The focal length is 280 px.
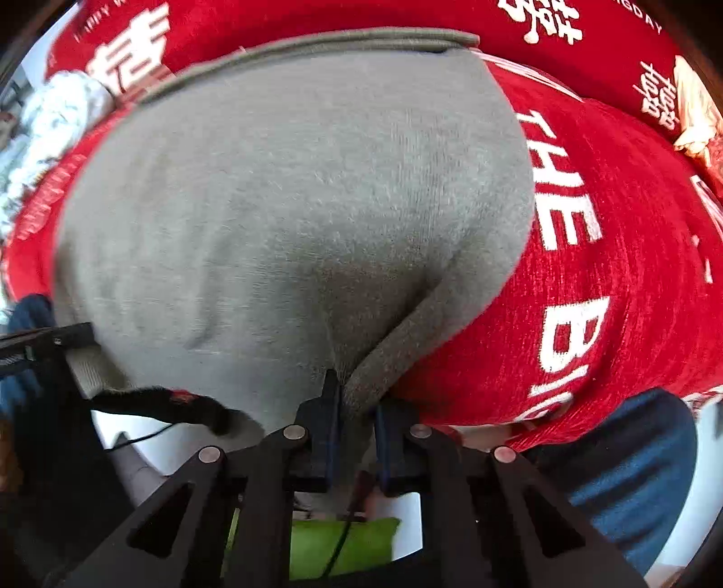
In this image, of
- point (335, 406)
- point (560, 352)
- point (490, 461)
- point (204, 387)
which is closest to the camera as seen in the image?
point (490, 461)

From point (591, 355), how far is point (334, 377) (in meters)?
0.14

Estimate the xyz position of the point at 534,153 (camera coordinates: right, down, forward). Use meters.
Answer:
(0.099, -0.085, 0.111)

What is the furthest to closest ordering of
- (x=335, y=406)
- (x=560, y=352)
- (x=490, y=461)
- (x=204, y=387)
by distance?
1. (x=204, y=387)
2. (x=560, y=352)
3. (x=335, y=406)
4. (x=490, y=461)

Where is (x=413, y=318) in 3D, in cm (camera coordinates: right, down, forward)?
(2.1, 0.3, 9.9)

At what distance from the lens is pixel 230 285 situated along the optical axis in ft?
0.38

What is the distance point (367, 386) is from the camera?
0.10 meters

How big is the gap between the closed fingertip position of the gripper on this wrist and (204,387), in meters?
0.08

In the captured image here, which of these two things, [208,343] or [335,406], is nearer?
[335,406]

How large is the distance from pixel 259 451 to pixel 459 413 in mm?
98

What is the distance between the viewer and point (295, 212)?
112mm

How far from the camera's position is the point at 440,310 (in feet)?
0.32

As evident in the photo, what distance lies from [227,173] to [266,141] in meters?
0.03

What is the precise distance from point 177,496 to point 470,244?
12.7cm

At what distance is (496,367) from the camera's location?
11.2cm

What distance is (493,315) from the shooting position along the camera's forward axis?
10.5 cm

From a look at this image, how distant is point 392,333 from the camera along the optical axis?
9.9 cm

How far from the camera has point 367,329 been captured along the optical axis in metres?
0.11

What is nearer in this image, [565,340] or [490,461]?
[490,461]

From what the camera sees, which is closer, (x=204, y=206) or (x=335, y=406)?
(x=335, y=406)

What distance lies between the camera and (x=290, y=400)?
123 millimetres

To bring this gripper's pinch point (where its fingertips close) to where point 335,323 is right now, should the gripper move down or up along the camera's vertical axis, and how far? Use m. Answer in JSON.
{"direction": "up", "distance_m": 0.031}

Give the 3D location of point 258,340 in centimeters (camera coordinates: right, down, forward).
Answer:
(-4.2, 1.4, 11.7)

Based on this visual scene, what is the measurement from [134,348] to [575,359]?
254 mm

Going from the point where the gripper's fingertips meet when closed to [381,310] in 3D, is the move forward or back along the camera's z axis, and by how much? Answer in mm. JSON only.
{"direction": "back", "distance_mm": 21}

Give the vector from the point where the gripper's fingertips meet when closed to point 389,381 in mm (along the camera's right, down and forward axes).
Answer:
(12, -11, -32)
